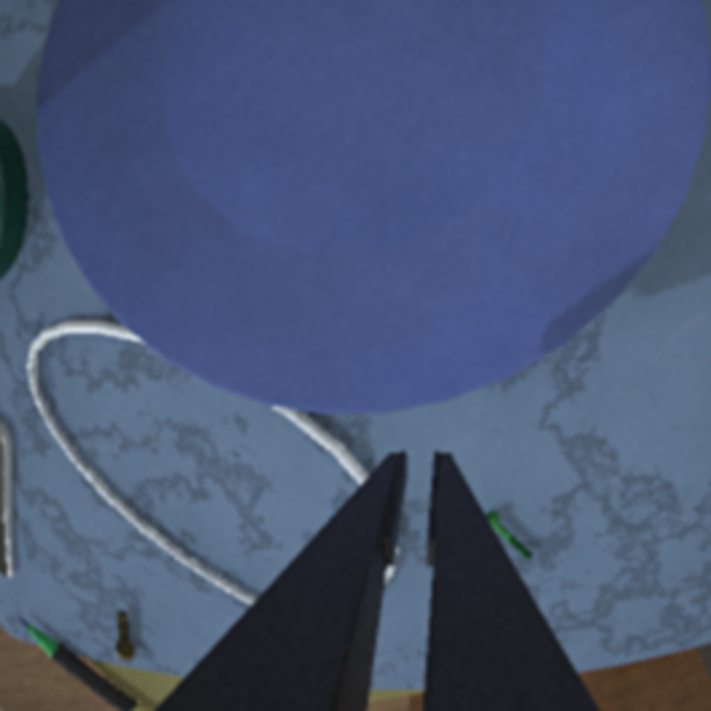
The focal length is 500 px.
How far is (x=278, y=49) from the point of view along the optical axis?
0.162 meters

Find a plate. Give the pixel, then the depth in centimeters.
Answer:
[373,92], 16.1 centimeters

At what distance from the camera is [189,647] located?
0.287 m

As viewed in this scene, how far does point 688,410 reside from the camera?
0.177 metres

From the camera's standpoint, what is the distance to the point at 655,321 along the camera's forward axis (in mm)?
169

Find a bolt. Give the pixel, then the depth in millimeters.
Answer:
[523, 550], 207 millimeters

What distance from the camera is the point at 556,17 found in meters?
0.137

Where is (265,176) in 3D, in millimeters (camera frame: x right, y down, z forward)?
(-35, -66, 178)

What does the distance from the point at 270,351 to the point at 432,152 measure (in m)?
0.091

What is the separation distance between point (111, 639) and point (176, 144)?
335 mm

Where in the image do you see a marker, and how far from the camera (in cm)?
(90, 677), 32.2 cm

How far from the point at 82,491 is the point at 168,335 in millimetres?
140

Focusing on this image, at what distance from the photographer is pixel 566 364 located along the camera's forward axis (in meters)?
0.182

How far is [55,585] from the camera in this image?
30.0cm

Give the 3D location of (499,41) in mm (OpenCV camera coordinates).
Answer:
(45, -109, 146)

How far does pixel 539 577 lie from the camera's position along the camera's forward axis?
21.6 centimetres
